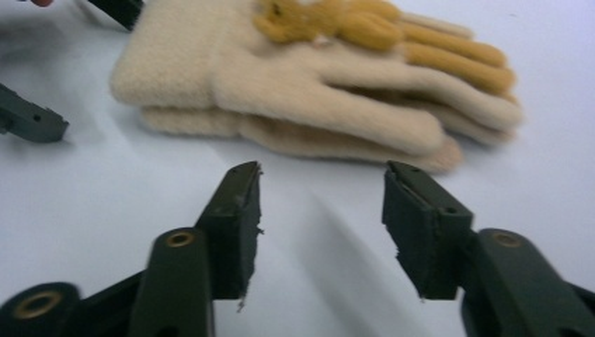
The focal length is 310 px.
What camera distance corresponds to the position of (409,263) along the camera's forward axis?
8.2 centimetres

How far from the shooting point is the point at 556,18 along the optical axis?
0.734ft

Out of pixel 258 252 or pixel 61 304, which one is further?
pixel 258 252

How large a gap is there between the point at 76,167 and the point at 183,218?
6.3cm

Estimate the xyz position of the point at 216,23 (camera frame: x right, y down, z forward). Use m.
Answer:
(-0.039, -0.072, 0.149)

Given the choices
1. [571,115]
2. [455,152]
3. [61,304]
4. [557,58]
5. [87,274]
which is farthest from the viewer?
[557,58]

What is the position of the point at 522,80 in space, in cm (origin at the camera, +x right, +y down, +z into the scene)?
(14.0, -5.5, 18.7)

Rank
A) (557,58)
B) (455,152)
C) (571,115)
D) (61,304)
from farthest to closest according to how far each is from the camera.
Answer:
(557,58) > (571,115) > (455,152) > (61,304)

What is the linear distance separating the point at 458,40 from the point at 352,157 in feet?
0.269

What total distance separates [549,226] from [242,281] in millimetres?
141

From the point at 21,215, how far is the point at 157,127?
0.231 feet

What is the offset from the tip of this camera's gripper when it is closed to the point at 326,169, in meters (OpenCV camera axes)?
(0.006, -0.008, 0.038)

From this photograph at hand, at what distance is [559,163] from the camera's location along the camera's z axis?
154mm

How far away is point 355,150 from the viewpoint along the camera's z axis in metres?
0.141

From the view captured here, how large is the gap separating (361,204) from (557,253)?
3.32 inches

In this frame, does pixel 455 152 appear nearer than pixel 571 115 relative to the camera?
Yes

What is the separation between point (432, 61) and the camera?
142 millimetres

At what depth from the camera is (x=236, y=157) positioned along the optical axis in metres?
0.155

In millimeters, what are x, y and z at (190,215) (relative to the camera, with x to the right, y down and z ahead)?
(-48, 21, 138)

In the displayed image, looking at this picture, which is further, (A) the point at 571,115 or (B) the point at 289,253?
(A) the point at 571,115

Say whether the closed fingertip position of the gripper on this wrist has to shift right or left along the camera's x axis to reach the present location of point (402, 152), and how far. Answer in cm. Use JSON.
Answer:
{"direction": "right", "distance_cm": 3.9}

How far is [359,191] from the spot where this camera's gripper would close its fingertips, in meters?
0.038

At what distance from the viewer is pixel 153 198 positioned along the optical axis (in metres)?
0.142

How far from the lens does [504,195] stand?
0.470 ft

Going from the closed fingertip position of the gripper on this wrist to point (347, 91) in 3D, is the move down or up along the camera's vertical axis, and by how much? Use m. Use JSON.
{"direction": "up", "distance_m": 0.043}

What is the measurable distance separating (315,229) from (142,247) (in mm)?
75

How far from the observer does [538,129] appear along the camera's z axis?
0.166 meters
